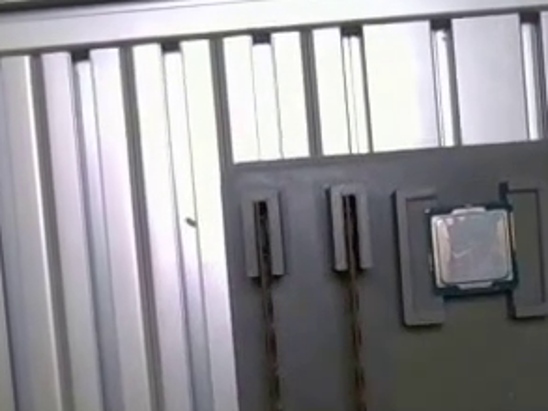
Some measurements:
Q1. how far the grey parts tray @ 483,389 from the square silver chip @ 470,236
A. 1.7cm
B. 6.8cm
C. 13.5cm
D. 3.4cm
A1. B.

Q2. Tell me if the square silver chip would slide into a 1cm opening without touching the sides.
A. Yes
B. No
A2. B.

